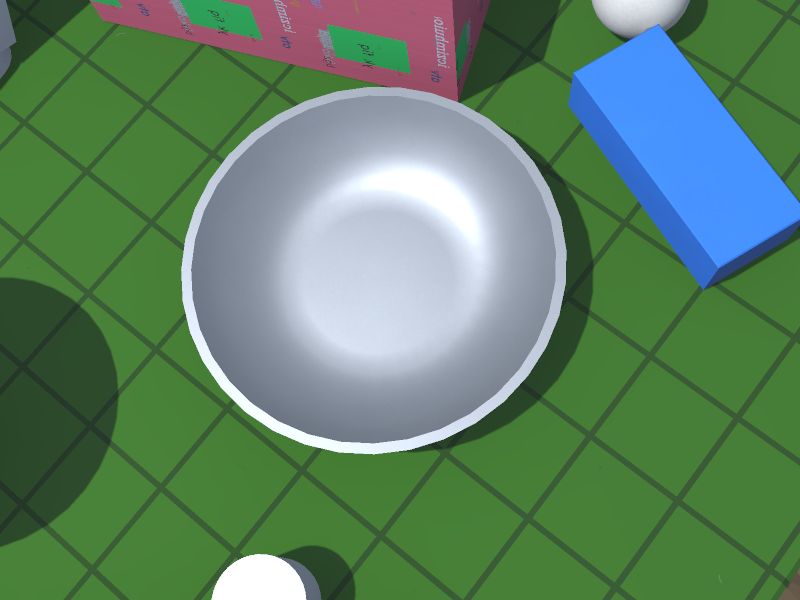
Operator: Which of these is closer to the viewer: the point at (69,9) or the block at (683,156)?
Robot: The block at (683,156)
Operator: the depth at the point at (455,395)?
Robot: ~11.2 inches
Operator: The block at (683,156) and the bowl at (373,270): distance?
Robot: ~3.9 inches
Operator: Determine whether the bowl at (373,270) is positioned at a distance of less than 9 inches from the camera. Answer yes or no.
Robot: No
